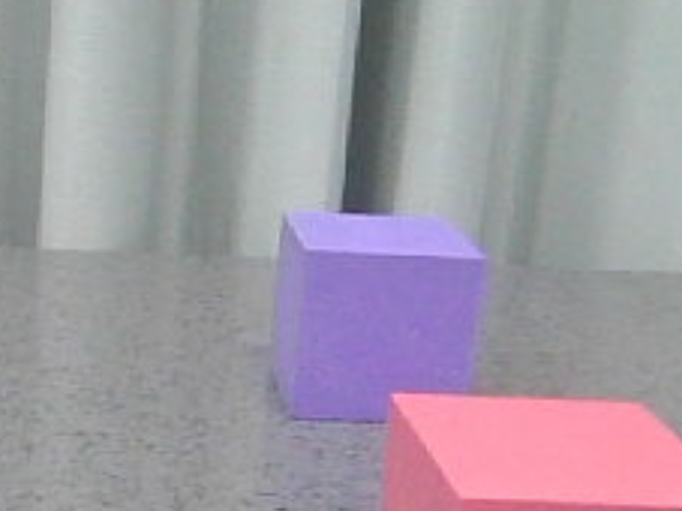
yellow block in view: No.
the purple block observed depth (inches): 19.5
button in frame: No.
